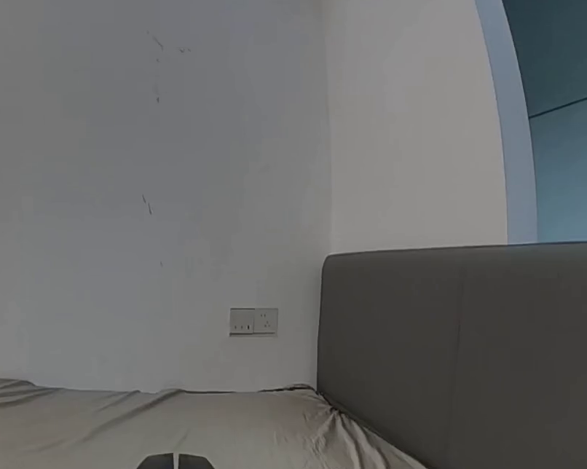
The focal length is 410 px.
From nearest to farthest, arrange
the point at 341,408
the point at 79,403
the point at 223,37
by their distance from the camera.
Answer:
the point at 79,403 < the point at 341,408 < the point at 223,37

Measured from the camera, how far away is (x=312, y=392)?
57.50 inches

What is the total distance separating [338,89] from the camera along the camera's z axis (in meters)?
1.560

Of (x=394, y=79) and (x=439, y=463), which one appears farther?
(x=394, y=79)

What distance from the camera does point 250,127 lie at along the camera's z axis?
59.32 inches

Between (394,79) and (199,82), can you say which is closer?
(394,79)

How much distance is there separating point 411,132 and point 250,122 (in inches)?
24.52

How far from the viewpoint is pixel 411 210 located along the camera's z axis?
1.134 m

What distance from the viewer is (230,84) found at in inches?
58.90

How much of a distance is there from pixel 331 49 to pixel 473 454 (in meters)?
1.479

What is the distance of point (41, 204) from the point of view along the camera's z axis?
1220 millimetres

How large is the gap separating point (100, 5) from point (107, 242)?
37.48 inches

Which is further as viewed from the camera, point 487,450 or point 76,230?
point 76,230

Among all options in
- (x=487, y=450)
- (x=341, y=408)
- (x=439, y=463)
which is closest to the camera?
(x=487, y=450)

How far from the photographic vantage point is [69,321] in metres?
1.221

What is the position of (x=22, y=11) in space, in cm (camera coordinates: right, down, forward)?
(-98.6, -92.8, 123.4)

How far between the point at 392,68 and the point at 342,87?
0.334 metres

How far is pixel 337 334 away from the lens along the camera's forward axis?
53.16 inches

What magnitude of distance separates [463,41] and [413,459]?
100.4cm

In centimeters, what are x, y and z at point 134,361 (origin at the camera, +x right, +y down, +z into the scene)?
(-53.4, 43.6, 128.9)

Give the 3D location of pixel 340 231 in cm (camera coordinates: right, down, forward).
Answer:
(17.3, -1.1, 151.5)

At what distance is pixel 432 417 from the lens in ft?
2.806

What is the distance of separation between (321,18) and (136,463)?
1.763 m
